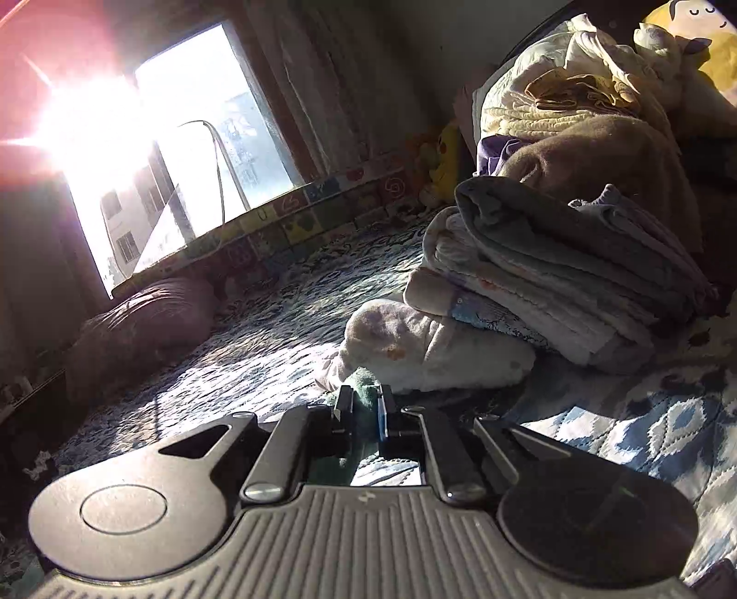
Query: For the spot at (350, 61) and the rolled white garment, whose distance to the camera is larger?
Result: the spot at (350, 61)
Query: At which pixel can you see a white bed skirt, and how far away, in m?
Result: I don't see the white bed skirt anywhere in the frame.
